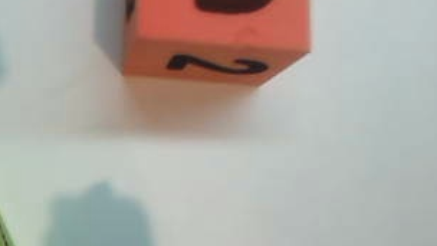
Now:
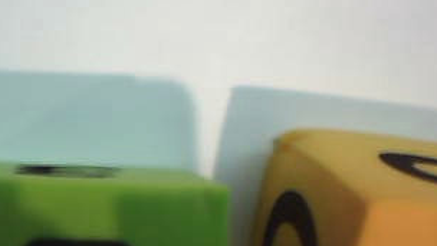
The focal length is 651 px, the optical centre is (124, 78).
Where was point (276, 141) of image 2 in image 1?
out of view
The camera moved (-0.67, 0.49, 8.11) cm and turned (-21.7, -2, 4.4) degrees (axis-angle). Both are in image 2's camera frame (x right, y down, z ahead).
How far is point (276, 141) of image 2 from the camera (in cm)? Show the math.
In image 1: out of view, so can't triangulate
Depth by eye ≈ 14.7 cm
